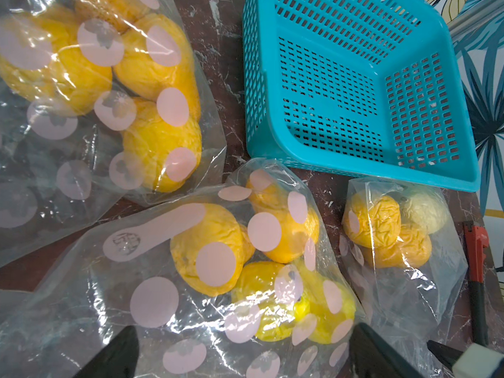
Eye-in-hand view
### how far till the fingertips are even with the teal basket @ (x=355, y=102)
(in millimetres)
365 millimetres along the approach axis.

### Give the lateral move that would center the gripper on the teal basket. (in millimetres)
My estimate is 184 millimetres to the right.

### What's the vertical misalignment between the gripper heading and the teal basket, seen in the wrist cam in millimetres?
Offset is 35 millimetres up.

